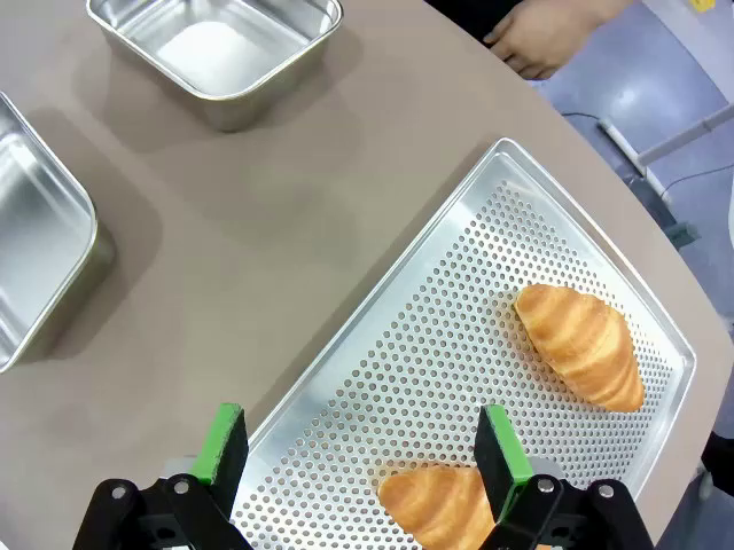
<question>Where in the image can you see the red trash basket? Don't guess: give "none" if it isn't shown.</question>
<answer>none</answer>
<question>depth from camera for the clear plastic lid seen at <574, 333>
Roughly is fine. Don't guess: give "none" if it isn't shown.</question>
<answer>none</answer>
